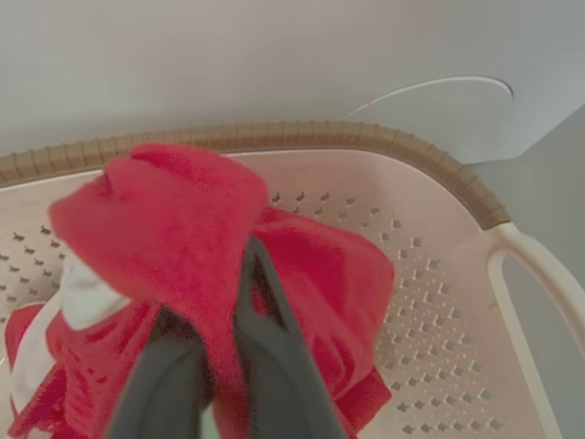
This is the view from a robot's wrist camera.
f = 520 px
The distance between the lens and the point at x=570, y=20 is 0.249 m.
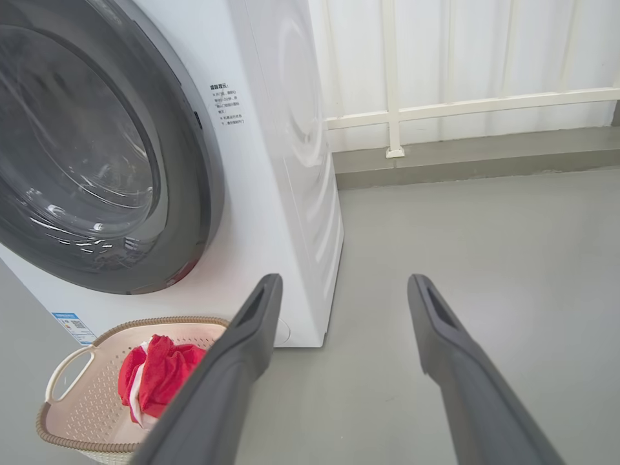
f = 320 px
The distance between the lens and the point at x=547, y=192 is 1.003 m.
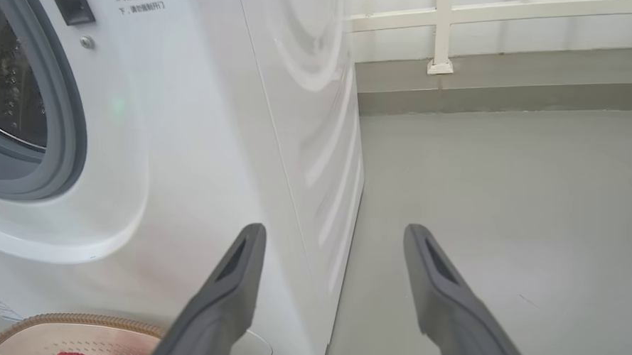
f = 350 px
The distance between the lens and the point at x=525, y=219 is 0.650 m.
